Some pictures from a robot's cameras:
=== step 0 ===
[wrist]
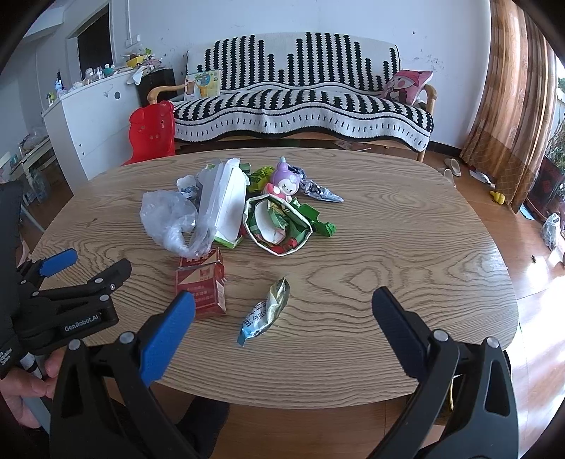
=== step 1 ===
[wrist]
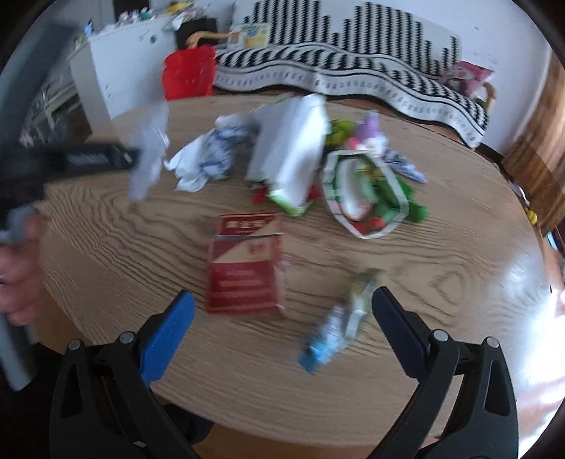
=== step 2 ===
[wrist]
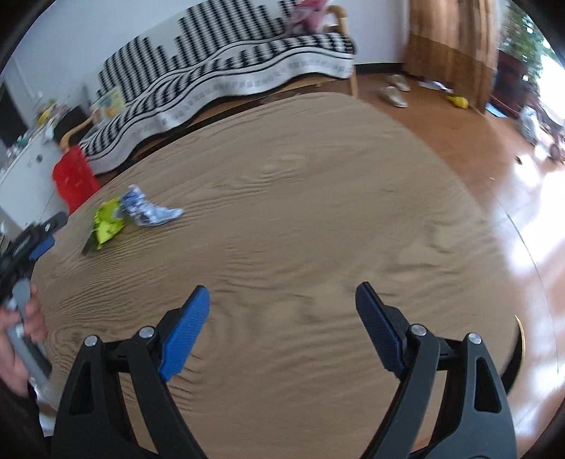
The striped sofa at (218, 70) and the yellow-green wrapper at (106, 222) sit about 31 inches from each other.
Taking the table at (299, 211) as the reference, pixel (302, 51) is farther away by 18 inches.
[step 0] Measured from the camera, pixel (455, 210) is 14 inches away.
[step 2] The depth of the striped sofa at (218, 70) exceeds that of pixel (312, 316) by 21 inches.
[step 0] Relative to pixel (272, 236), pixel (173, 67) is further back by 40 inches.
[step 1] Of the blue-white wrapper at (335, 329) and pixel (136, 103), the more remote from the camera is pixel (136, 103).
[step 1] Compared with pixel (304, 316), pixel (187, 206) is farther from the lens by 3 inches.
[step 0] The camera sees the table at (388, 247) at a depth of 12 inches.
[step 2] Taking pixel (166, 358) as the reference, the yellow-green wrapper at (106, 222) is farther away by 7 inches.
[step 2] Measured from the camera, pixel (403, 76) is 52 inches away.
